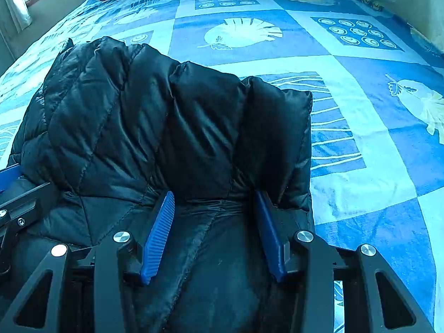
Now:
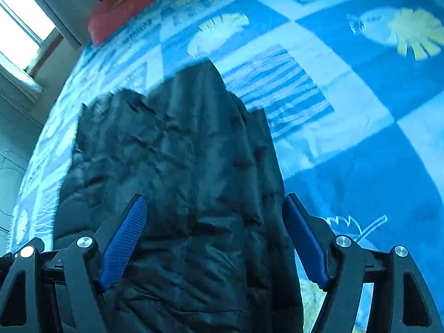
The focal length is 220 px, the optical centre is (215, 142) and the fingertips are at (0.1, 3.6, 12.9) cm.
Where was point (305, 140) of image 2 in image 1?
[332, 188]
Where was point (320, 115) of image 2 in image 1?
[351, 166]
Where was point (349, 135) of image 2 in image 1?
[376, 198]
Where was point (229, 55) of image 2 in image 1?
[256, 60]
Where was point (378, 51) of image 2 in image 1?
[410, 121]
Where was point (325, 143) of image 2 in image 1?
[352, 199]
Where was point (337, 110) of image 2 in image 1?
[368, 167]
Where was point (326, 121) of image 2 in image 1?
[356, 175]
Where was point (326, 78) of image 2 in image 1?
[363, 129]
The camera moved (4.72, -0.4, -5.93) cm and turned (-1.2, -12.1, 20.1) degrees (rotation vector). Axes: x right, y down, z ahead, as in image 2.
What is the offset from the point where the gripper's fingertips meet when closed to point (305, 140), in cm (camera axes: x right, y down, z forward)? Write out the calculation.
Same point in image 1: (332, 188)
Lens distortion: too large to triangulate
Depth ≈ 19.1 cm
Right of the camera ≈ 8.3 cm
Down from the camera ≈ -0.2 cm
From the fingertips = (right, down, depth) − fingertips = (8.3, -0.2, 19.1) − (0.1, 3.6, 12.9) = (8.2, -3.8, 6.2) cm
Between the fingers? no
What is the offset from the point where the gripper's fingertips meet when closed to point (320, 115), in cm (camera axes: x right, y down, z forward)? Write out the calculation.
Same point in image 1: (351, 166)
Lens distortion: too large to triangulate
Depth ≈ 19.4 cm
Right of the camera ≈ 10.1 cm
Down from the camera ≈ -2.6 cm
From the fingertips = (right, down, depth) − fingertips = (10.1, -2.6, 19.4) − (0.1, 3.6, 12.9) = (10.0, -6.2, 6.5) cm
Between the fingers? no
